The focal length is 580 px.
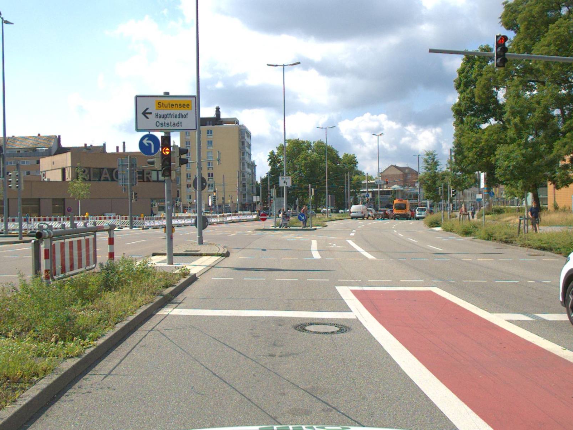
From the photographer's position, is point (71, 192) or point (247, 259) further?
point (71, 192)

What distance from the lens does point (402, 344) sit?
21.9ft

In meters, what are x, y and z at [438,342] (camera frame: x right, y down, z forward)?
(1.78, 1.42, 6.83)

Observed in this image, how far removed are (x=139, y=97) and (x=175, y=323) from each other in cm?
953

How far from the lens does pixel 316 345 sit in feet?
21.8

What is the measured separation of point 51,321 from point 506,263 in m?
14.1

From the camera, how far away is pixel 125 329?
22.5 ft

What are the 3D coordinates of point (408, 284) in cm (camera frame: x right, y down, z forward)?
(256, 139, 1223)

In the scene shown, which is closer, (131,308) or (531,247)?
(131,308)

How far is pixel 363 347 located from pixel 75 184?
51.9 m

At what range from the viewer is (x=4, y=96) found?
33677mm

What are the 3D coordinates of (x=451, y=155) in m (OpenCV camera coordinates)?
(10.48, -3.60, 37.07)

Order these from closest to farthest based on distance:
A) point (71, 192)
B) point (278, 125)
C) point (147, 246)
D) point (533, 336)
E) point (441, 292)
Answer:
point (533, 336)
point (441, 292)
point (147, 246)
point (278, 125)
point (71, 192)

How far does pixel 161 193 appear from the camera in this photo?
67.7 metres

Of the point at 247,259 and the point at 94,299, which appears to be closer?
the point at 94,299

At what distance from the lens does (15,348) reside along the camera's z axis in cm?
466

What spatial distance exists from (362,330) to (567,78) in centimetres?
5326

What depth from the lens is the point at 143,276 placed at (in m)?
9.62

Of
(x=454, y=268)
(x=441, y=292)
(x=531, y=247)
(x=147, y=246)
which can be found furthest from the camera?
(x=147, y=246)

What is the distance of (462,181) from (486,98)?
20.1 meters

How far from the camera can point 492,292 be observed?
1097cm

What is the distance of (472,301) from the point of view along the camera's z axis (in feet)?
32.4

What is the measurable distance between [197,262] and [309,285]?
5.51m
